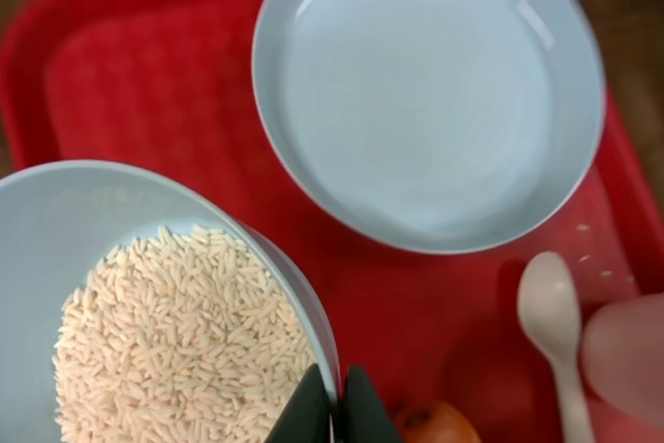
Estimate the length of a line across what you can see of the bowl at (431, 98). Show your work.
Physical span ≈ 16.9 cm
Opposite edges: (264, 127), (602, 127)
Span in the image = 602 - 264 = 338 px
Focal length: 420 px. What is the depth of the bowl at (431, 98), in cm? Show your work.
Distance from the camera = focal length · physical span / span in the image = 420 · 16.9 / 338 = 21.0 cm
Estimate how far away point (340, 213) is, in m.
0.197
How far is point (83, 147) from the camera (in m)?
0.205
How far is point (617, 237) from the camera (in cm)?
23.1
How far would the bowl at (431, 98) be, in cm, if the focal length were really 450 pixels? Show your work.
Distance from the camera = focal length · physical span / span in the image = 450 · 16.9 / 338 = 22.5 cm
